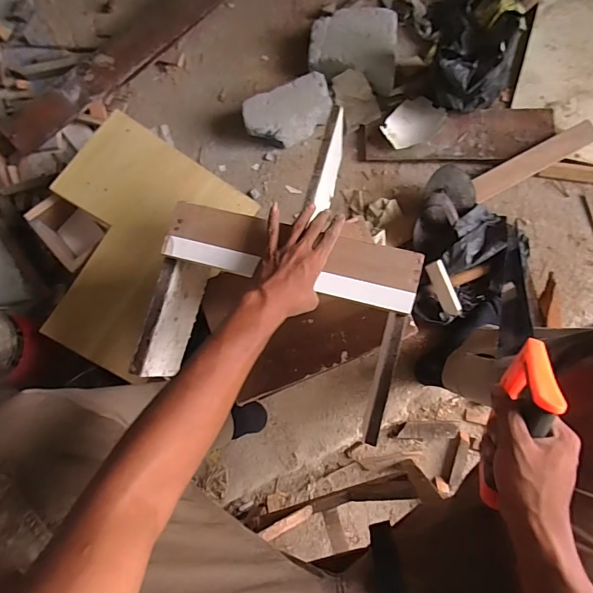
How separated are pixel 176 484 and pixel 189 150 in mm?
879

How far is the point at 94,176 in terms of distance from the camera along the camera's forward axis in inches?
34.93

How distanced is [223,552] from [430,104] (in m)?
0.964

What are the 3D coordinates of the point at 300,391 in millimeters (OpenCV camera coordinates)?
(8, 206, 909)

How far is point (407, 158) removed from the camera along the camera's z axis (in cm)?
96.7

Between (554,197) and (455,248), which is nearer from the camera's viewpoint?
(455,248)

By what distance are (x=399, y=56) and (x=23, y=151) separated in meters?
0.952

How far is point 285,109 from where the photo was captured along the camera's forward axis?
94.9 centimetres

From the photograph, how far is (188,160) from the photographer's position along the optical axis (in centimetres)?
92.5

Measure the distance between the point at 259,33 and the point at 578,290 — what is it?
0.986 m

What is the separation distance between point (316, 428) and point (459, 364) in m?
0.330

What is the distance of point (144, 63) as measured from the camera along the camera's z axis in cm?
107.9

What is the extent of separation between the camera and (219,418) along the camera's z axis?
39.7 centimetres

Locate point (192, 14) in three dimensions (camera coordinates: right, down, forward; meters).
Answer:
(-0.269, -0.731, 1.090)

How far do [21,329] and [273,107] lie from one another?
2.338 ft

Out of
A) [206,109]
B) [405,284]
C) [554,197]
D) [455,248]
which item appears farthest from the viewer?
[206,109]

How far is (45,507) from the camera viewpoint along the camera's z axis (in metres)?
0.432

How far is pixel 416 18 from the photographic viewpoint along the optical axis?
102.7 cm

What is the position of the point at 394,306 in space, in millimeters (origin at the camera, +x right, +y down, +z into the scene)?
(128, 13, 548)

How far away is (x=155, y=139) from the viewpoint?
3.041 feet

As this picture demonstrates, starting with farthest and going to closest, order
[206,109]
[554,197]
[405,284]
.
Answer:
[206,109] → [554,197] → [405,284]

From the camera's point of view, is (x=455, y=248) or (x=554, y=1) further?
(x=554, y=1)
